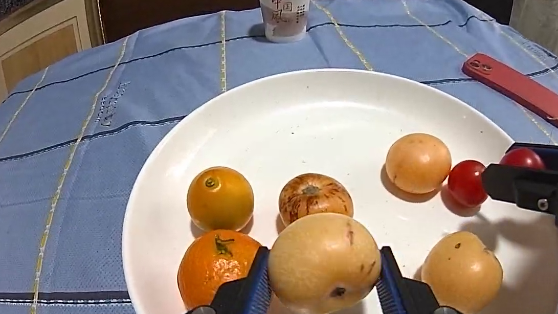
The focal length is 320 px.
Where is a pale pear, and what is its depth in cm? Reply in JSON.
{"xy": [323, 264], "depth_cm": 9.7}
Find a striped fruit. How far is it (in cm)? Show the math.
Position in the image: (315, 197)
Edges: (278, 202), (348, 192)
Span in the image = √((348 - 278)² + (202 - 192)²) = 71 px
Actual span ≈ 3.6 cm
Distance from the camera = focal length · actual span / span in the image = 320 · 3.6 / 71 = 16.2 cm
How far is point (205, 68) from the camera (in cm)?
32.4
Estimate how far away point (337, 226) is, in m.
0.10
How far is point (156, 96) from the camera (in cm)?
28.6
